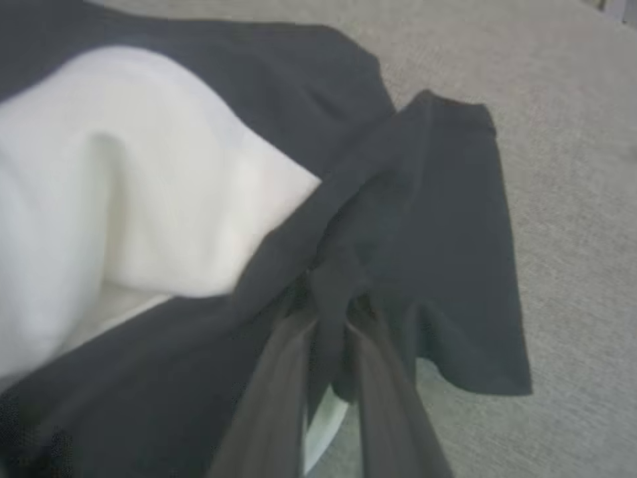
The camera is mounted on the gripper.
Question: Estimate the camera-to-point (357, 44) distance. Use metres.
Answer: 0.156 meters.

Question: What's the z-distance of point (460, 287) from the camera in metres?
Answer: 0.135 meters.

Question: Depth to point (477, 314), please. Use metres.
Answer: 0.132 meters.

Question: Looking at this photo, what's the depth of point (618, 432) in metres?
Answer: 0.124 meters.

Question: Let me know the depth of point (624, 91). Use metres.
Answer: 0.167 meters.

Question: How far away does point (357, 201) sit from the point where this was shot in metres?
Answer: 0.134 meters.

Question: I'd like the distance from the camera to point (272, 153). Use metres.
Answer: 0.141 meters.

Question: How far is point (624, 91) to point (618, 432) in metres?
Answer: 0.166 meters.

